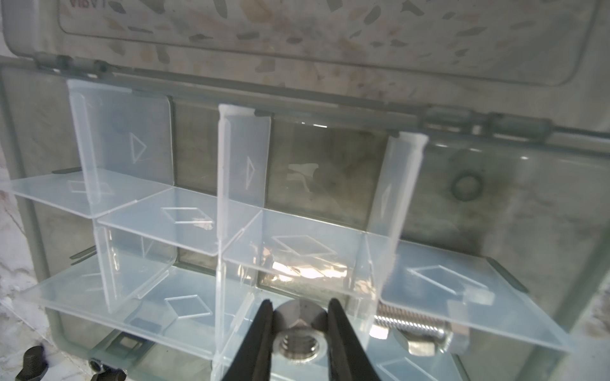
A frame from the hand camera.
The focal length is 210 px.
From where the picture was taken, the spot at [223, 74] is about 14 cm away.
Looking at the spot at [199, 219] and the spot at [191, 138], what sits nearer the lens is the spot at [199, 219].
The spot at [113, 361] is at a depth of 16 cm.
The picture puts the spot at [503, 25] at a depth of 10 cm.
